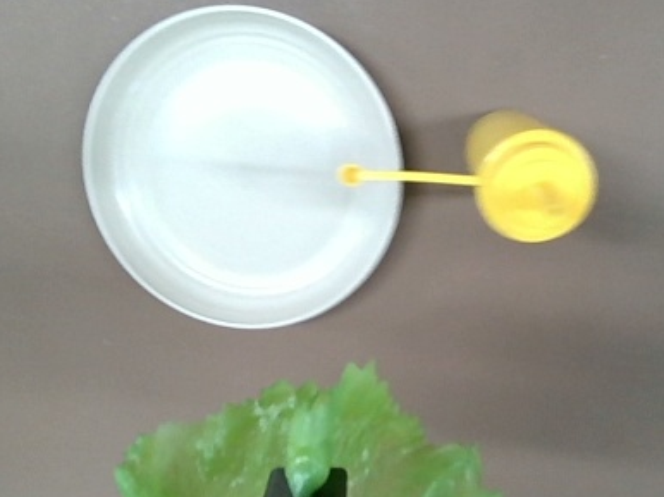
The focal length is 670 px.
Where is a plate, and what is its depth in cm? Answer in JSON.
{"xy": [226, 117], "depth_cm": 41.9}
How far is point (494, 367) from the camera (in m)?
0.448
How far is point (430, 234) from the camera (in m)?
0.430
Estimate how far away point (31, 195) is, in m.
0.457
